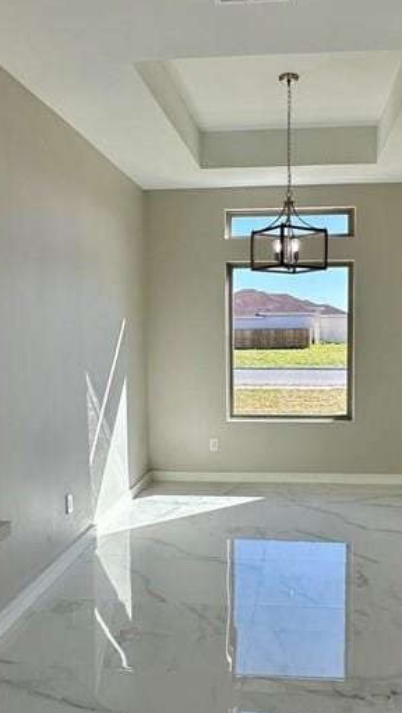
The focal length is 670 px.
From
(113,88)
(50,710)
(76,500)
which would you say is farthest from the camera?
(76,500)

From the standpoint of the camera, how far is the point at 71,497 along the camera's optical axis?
4.25 meters

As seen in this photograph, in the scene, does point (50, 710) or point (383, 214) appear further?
point (383, 214)

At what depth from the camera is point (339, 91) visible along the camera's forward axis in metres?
4.48

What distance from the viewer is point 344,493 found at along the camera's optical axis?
5733 mm

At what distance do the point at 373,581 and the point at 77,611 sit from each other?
1.62 meters

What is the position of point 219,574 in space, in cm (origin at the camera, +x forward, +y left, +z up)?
(389, -12, -127)

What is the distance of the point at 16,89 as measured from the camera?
11.4 feet

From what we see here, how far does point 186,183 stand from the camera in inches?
235

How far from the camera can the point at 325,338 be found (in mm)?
6144

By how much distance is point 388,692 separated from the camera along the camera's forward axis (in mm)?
2574

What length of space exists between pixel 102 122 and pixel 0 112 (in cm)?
94

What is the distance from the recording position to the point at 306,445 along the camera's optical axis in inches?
242

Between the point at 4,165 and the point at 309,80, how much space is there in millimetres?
2039

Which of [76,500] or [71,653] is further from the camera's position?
[76,500]

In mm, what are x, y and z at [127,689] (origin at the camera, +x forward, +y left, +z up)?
(2654, 283, -1315)

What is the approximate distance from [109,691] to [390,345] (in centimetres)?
414

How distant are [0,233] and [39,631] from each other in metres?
1.90

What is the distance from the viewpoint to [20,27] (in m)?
2.87

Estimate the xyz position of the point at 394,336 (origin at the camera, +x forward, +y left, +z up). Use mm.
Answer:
(5941, -1742, 172)

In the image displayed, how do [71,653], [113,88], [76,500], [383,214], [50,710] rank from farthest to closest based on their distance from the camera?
[383,214] → [76,500] → [113,88] → [71,653] → [50,710]

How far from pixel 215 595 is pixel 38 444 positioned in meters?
1.25
